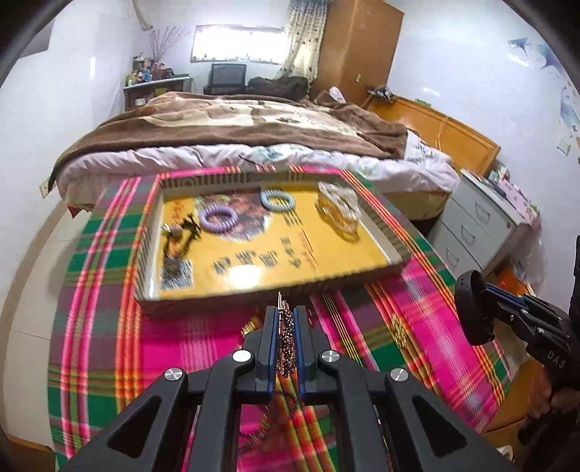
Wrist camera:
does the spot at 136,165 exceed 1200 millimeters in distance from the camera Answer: no
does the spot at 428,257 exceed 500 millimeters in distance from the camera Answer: no
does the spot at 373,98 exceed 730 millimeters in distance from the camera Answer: yes
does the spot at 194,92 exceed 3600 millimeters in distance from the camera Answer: no
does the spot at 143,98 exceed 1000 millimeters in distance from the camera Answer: yes
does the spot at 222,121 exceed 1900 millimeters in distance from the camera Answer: no
